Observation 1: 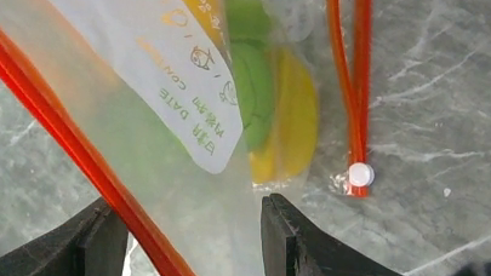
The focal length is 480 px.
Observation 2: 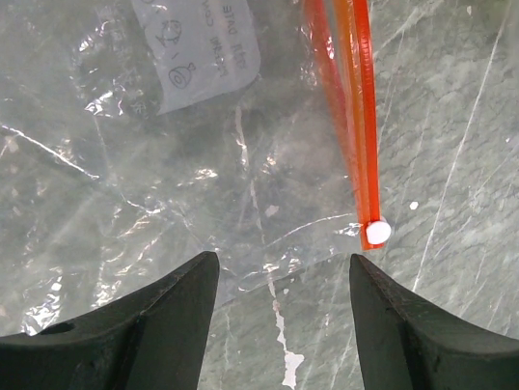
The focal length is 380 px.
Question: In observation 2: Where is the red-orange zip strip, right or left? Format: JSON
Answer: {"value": "right"}

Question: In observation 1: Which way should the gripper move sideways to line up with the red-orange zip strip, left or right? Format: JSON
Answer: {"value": "right"}

